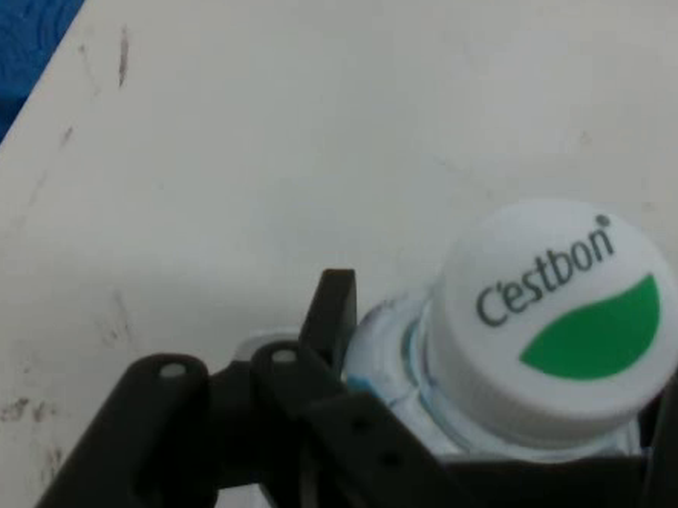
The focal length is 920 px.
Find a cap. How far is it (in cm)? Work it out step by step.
Pixel: (559, 320)
Opposite edges: (500, 435), (611, 213)
Size in pixels = sqrt((611 - 500)^2 + (435 - 213)^2) = 248 px
Real size: about 3.6 cm
Distance = focal length * real size / size in pixels = 920 * 3.6 / 248 = 13.4 cm
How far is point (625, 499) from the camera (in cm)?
11.1
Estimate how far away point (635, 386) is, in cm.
12.5
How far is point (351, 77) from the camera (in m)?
0.430
